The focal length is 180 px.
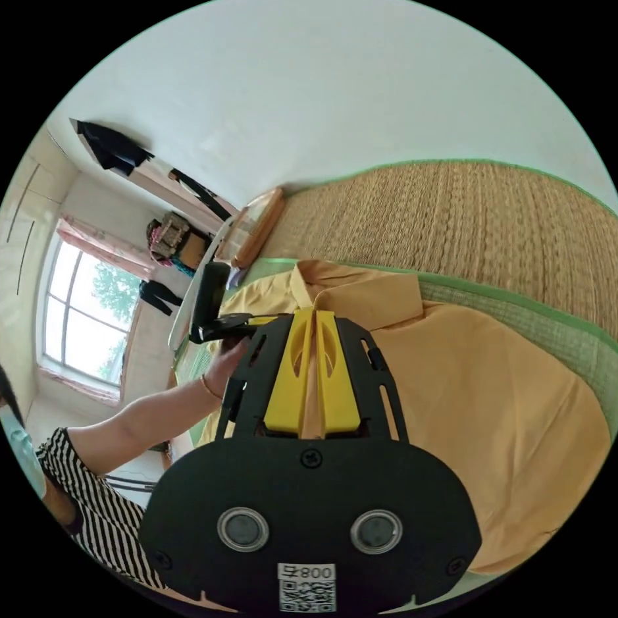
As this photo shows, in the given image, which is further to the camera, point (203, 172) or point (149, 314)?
point (149, 314)

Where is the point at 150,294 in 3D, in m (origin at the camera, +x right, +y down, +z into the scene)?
(-2.589, -0.261, 2.370)

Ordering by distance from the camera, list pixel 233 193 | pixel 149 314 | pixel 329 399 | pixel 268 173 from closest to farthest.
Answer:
pixel 329 399
pixel 268 173
pixel 233 193
pixel 149 314

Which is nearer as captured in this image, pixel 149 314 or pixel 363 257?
pixel 363 257

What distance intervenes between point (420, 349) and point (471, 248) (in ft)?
0.551

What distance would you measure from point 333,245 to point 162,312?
3421 mm

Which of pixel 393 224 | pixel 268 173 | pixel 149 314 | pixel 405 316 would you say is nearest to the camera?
pixel 405 316

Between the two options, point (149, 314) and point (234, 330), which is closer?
point (234, 330)

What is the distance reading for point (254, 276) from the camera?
59.2 centimetres

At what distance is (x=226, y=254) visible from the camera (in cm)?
72.9

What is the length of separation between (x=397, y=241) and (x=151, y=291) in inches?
134.61

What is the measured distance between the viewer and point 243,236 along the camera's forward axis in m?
0.664

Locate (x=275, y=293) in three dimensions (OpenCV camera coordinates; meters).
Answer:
(-0.081, -0.036, 0.438)

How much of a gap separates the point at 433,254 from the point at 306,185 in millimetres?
533

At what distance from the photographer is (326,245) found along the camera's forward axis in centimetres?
40.4

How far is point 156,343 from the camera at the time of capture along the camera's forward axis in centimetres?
262.6

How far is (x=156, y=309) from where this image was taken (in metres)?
2.541

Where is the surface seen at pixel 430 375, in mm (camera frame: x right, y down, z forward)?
(136, 73, 172)

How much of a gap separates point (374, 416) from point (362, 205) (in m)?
0.426

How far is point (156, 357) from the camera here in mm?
2655

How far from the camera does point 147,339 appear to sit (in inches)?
98.71

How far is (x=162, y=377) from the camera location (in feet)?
9.060
